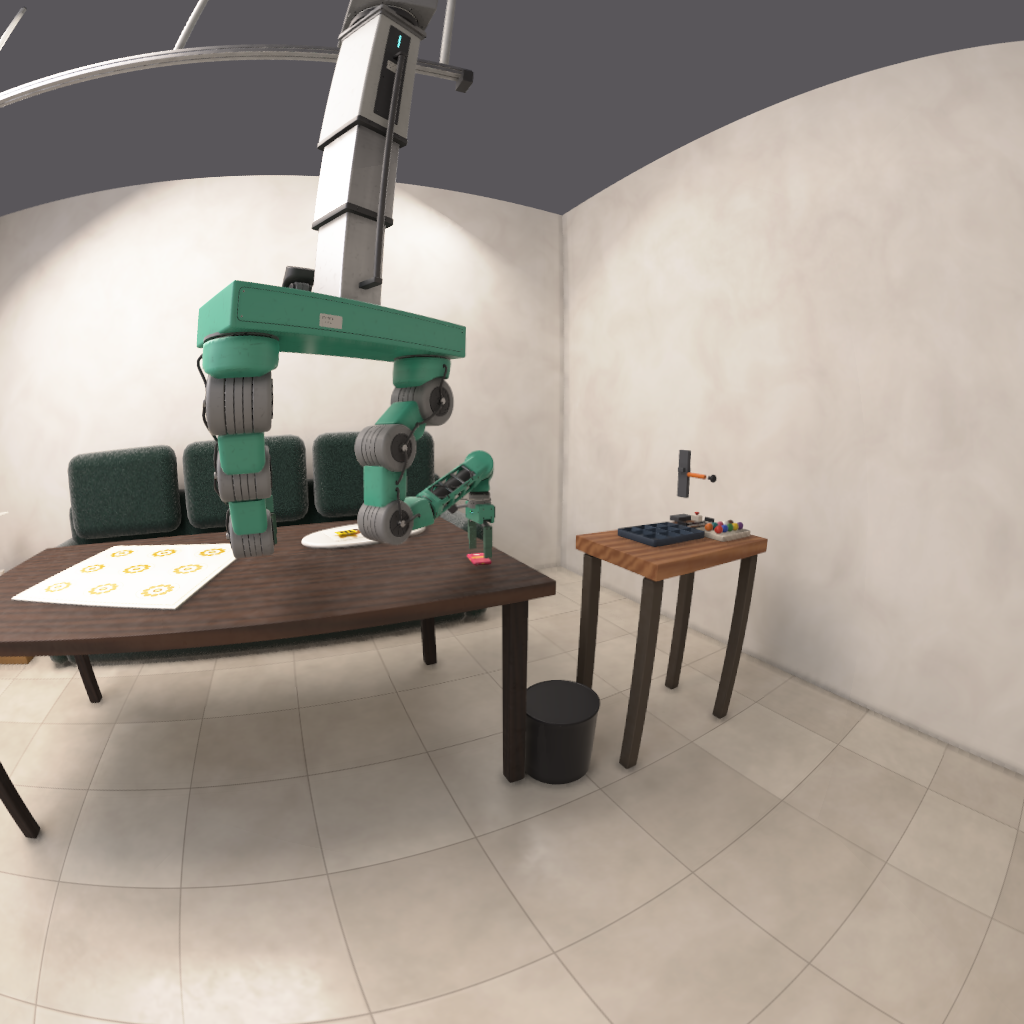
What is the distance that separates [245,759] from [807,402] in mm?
2774

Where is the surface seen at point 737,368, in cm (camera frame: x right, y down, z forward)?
(116.8, -74.3, 206.6)

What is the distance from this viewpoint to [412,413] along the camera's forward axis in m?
0.982

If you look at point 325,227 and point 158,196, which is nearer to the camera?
point 325,227

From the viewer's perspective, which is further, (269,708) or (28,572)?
(269,708)

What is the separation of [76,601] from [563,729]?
1468mm

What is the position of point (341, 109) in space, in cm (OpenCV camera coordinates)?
(-38.3, -90.3, 67.9)

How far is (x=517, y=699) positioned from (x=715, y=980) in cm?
98.8

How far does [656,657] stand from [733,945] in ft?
5.237

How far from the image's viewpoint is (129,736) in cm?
122.9

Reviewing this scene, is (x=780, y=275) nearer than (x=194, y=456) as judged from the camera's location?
Yes

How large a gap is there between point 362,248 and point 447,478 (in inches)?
24.91

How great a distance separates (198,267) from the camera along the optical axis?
83.75 inches

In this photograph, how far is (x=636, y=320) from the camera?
8.817 ft

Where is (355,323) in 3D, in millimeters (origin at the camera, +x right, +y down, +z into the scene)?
(-292, -352, 761)

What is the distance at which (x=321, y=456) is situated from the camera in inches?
97.72

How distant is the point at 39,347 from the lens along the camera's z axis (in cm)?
165.4

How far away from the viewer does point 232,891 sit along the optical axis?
0.743m

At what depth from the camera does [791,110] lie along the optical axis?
52.36 inches

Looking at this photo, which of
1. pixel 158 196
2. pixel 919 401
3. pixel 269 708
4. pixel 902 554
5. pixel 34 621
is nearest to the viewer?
pixel 34 621

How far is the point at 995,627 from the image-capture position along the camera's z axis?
3.163 feet

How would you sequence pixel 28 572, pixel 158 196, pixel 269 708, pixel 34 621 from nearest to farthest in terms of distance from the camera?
pixel 34 621, pixel 28 572, pixel 269 708, pixel 158 196

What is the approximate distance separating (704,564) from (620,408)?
1849 mm
